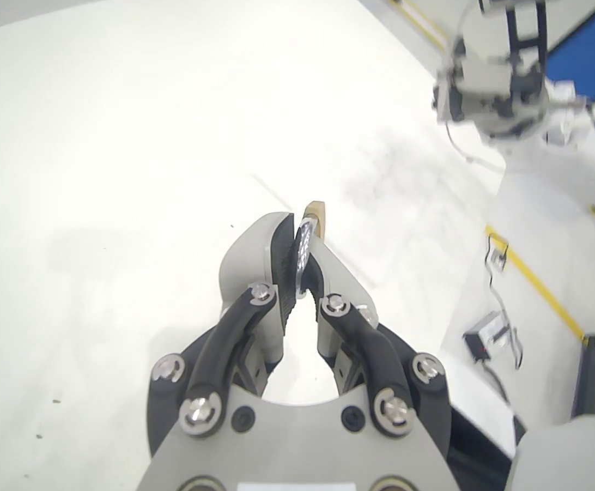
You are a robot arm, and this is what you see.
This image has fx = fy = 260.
How far back from the lens is the spot at pixel x=88, y=446, in cm? Leave out the unit.
=> 16.8
If I'm looking through this camera, how far away is the spot at pixel x=556, y=20, in cm? Leave out the unit.
=> 165.6
I'm trying to tell which is farther from the camera, the spot at pixel x=114, y=265 or the spot at pixel x=438, y=302.
=> spot at pixel x=438, y=302
how far is the spot at pixel x=30, y=213 from the spot at pixel x=438, y=302 in real life
I need it in cm. Leave out the unit.
=> 42.3
